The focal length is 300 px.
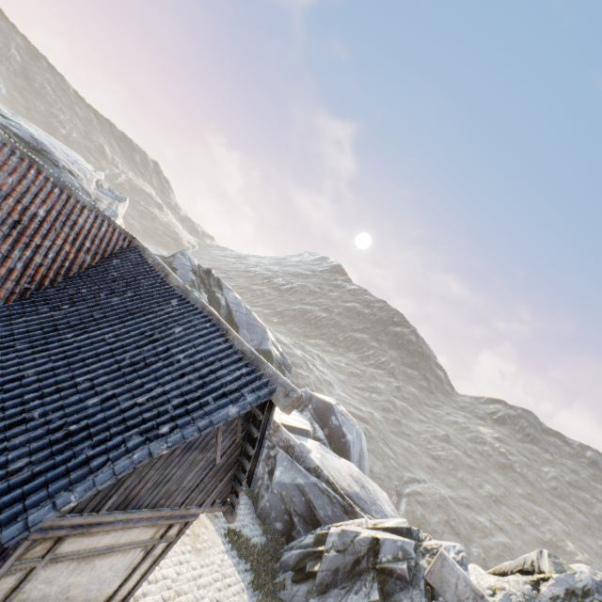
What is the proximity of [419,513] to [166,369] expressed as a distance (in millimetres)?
40892

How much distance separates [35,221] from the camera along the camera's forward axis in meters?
6.91

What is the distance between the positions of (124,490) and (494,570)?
13.2m

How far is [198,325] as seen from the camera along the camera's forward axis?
6.10 metres

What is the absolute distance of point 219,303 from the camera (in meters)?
24.3

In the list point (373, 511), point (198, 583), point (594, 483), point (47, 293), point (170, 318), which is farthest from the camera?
point (594, 483)

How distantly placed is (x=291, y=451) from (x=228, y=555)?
6463 millimetres

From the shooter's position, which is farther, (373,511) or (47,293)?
(373,511)

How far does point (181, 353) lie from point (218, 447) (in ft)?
5.89

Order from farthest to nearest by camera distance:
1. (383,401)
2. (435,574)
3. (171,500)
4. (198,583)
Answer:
(383,401), (198,583), (171,500), (435,574)

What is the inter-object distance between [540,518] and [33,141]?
84.2m

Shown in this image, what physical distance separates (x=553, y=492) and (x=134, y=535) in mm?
94058

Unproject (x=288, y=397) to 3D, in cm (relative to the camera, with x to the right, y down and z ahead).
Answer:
(-20, 152, 475)

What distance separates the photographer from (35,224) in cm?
692

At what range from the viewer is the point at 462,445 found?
2564 inches

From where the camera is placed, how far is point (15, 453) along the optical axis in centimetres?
359

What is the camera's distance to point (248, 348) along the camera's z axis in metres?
5.55

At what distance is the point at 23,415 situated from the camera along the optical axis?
4.08m

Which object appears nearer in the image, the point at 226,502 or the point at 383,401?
the point at 226,502

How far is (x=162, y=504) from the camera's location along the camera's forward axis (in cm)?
507

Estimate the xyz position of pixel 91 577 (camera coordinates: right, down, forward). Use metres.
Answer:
(-3.25, 4.29, 4.68)

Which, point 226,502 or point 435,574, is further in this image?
point 226,502

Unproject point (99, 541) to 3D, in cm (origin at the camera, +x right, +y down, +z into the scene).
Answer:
(-297, 354, 443)
